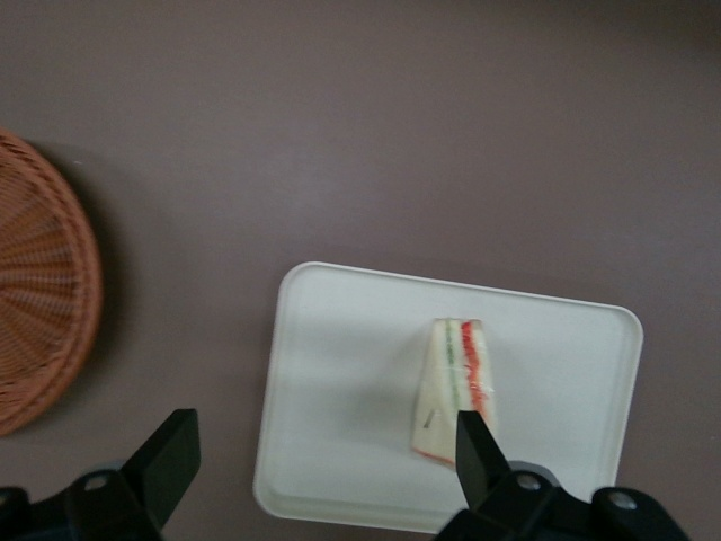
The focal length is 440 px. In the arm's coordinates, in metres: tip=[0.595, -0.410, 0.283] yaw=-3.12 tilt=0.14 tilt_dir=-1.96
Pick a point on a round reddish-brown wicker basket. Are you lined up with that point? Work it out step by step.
Round reddish-brown wicker basket: pixel (51, 284)
Spot straight below the gripper: (335, 316)
Error right in the image: about -0.268 m
Error up in the image: about 0.038 m
Image right, in the arm's axes = (cos(yaw), sin(yaw)) = (cos(-3.12), sin(-3.12)) = (-1.000, -0.022)
Image up, in the arm's axes = (-sin(yaw), cos(yaw)) = (0.022, -1.000)
Move = error right * image right + error up * image up = -0.268 * (-1.000, -0.022) + 0.038 * (0.022, -1.000) = (0.269, -0.032) m
Target = tip + move = (0.595, -0.410) + (0.269, -0.032) = (0.864, -0.442) m
Length of the move = sqrt(0.269^2 + (-0.032)^2) = 0.271 m
Lined up (within 0.02 m)? 0.271 >= 0.02, so no
